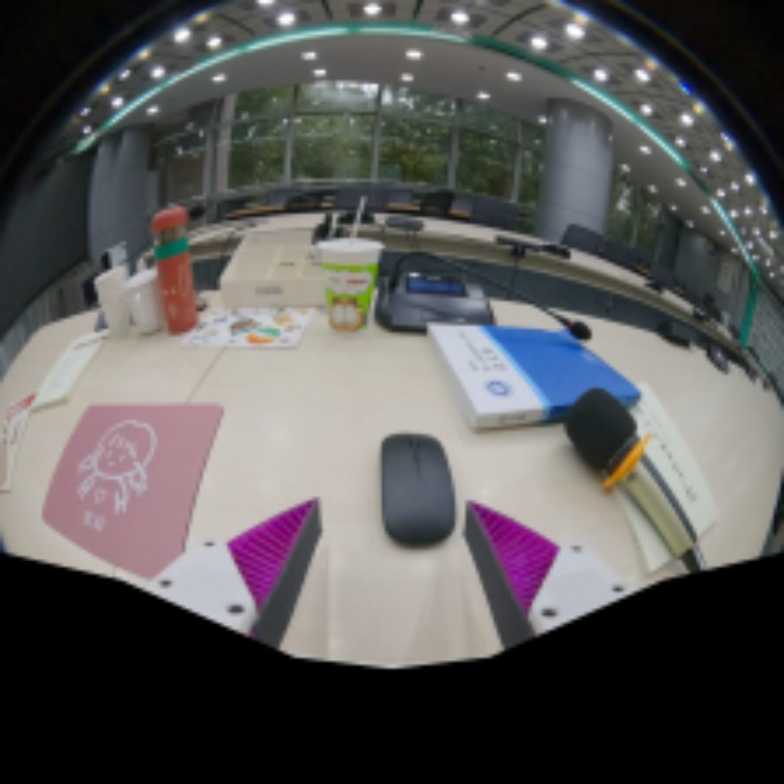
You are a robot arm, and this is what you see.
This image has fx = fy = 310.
Input: In the real world, how wide is the small dark oval mouse at (418,495) (metres)? No need to be exact.
Output: 0.05 m.
Input: what is distance of the blue book to the camera
(in metres) No need to be exact.
Output: 0.35 m.
Input: So how far away from us is the small dark oval mouse at (418,495) in this picture (metres)? No need to be exact.
Output: 0.22 m.
Input: Can you estimate how far the small dark oval mouse at (418,495) is from the blue book at (502,376) (metres)? No need to be exact.
Output: 0.20 m.
